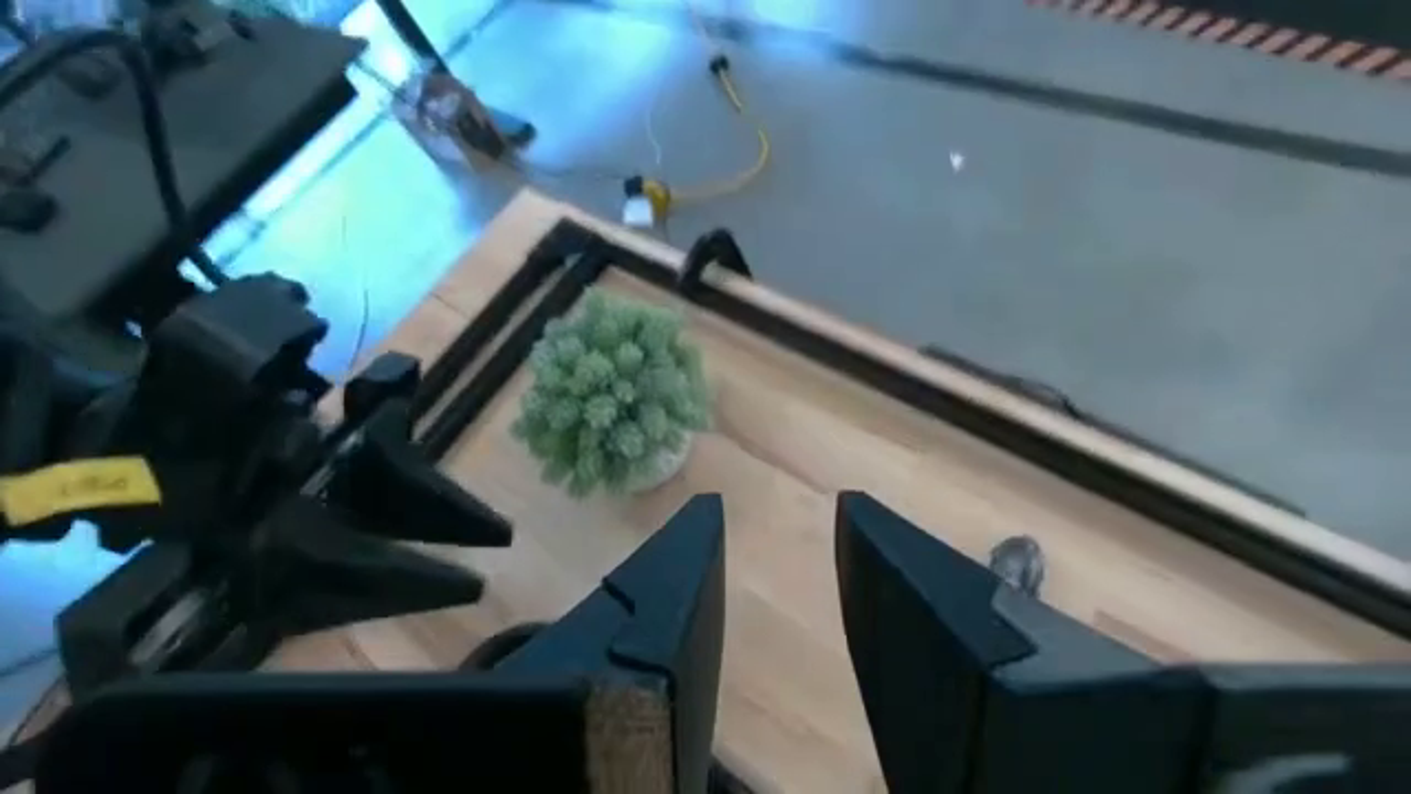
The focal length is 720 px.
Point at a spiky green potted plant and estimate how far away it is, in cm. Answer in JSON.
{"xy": [618, 398], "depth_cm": 49.1}
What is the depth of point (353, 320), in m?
2.172
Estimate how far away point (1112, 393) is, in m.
1.387
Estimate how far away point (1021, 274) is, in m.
1.579
